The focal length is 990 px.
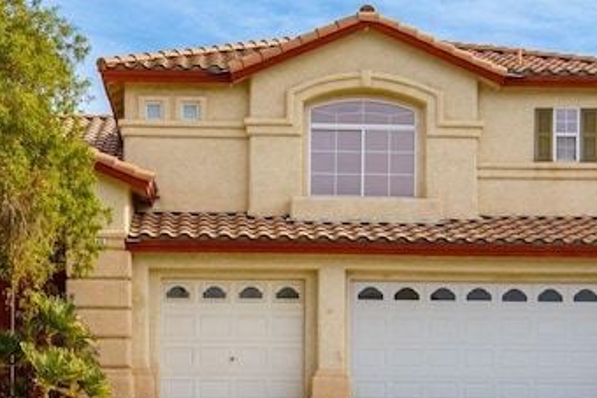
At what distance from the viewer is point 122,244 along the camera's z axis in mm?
15573

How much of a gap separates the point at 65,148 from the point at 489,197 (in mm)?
8551

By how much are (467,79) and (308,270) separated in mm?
4484

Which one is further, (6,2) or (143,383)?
(143,383)

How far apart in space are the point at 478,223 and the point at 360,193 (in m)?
2.08

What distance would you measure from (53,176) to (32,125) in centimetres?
94

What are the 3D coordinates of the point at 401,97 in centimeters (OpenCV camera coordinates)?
(179, -177, 1761)

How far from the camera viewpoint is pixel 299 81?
1740 centimetres

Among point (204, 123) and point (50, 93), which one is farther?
point (204, 123)

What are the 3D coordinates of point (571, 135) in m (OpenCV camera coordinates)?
(4.85, -1.12, 18.10)

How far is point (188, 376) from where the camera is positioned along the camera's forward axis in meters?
16.1

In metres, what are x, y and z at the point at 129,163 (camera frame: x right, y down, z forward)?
(-2.90, -0.60, 16.93)

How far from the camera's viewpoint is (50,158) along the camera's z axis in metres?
11.8

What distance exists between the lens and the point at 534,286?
16.9 m

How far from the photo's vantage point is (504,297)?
16.9m

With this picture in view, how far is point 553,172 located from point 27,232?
9.80m

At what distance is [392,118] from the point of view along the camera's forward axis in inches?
698

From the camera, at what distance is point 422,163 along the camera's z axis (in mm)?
17618

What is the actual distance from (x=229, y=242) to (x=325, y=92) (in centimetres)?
340

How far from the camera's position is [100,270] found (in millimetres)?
15488

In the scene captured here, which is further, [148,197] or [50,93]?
[148,197]
